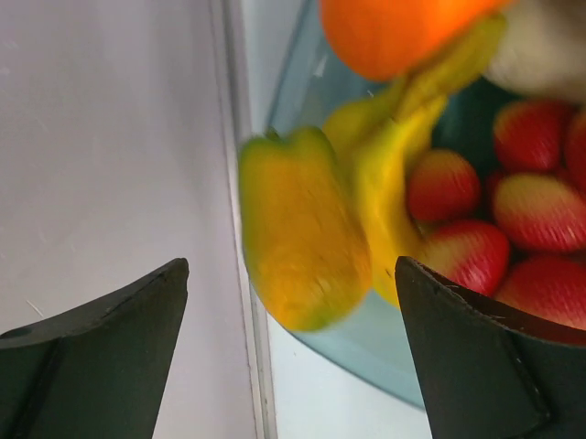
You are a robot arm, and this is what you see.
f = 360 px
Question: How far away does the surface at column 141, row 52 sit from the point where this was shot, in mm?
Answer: ~216 mm

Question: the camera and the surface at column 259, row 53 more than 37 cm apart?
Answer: No

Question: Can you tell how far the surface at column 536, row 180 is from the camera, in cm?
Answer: ~15.1 cm

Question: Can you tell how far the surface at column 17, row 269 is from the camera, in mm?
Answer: ~151 mm

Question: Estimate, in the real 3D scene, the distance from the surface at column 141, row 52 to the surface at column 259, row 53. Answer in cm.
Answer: ~7.8 cm

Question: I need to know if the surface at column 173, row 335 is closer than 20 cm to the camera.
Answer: Yes

